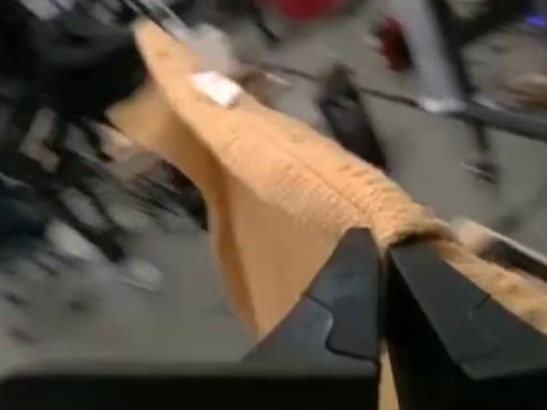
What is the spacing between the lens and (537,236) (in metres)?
1.934

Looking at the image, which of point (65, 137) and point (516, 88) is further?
point (516, 88)

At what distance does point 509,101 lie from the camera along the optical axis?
1.888 m

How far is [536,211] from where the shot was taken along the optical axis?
2.035m

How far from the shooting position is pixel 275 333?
6.7cm

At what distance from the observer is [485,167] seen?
2305 mm

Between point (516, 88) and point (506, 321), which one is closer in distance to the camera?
point (506, 321)

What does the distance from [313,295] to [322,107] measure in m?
2.677

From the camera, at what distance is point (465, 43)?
2.034m

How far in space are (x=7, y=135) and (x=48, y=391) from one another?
1.237ft

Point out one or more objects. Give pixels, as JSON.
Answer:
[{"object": "towel", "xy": [302, 178]}]

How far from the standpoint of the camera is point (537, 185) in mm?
2138

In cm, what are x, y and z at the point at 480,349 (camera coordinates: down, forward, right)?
(1.7, 6.1, 2.4)

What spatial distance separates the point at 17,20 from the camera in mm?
397

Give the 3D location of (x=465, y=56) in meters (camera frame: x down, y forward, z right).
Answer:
(-0.604, 2.067, 0.783)

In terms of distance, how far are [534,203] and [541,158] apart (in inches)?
12.25

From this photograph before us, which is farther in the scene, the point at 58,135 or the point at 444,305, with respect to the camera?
the point at 58,135

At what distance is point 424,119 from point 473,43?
3.519 ft
